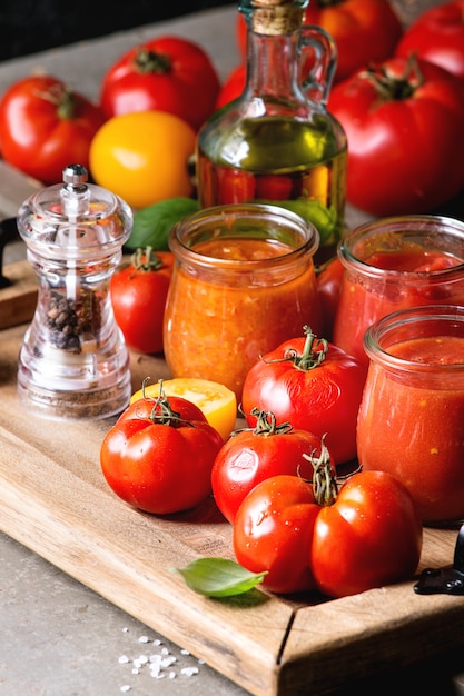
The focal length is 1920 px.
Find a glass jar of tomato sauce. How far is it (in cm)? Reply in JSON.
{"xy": [237, 290], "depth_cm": 95.5}
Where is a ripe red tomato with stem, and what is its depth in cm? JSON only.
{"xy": [328, 532], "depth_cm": 82.7}
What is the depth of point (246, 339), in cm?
96.3
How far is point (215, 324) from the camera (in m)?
0.964
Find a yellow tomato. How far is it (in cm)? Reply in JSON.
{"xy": [144, 157], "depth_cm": 120.2}
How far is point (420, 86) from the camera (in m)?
1.212
